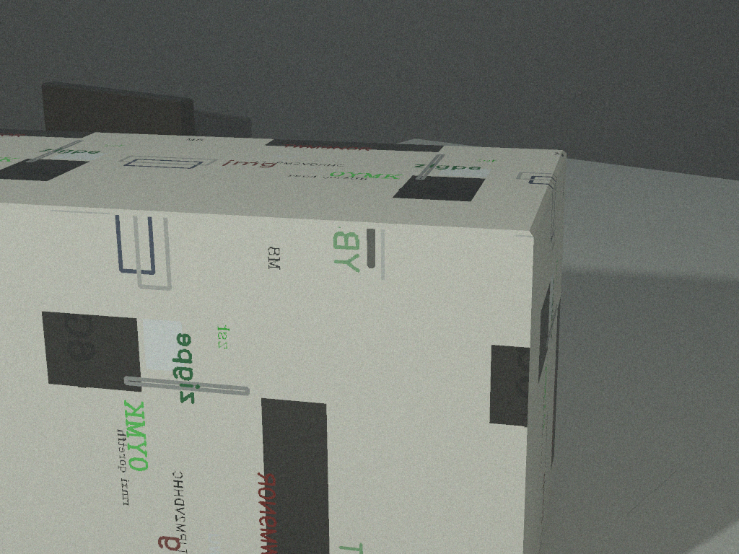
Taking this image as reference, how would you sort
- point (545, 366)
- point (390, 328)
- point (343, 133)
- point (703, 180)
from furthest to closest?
point (343, 133)
point (703, 180)
point (545, 366)
point (390, 328)

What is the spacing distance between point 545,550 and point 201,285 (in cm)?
9.3

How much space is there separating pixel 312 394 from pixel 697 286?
9.27 inches

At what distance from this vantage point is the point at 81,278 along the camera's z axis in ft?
0.67

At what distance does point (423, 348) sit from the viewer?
0.638ft

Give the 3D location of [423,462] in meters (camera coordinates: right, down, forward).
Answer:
(0.009, 0.031, 0.200)

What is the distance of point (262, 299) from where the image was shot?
0.651 feet

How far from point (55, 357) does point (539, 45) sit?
2.75m

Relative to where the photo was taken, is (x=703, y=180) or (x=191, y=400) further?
(x=703, y=180)

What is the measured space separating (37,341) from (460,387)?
7.5cm

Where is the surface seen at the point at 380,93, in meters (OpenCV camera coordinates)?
(0.027, -0.451, 2.943)

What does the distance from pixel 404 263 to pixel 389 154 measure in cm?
5.6

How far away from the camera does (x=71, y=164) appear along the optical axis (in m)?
0.23

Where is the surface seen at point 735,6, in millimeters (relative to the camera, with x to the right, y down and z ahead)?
(848, -626, 2778)

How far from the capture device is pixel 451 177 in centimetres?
22.1

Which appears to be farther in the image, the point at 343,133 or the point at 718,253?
the point at 343,133

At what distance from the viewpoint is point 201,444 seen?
20.9 cm

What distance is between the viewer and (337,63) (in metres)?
2.94

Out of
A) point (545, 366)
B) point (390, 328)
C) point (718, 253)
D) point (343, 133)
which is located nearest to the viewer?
point (390, 328)

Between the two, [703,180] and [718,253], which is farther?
[703,180]

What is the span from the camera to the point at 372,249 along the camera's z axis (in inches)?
7.53

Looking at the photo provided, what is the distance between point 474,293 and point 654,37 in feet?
9.09

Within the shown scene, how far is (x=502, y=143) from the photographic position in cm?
294.2
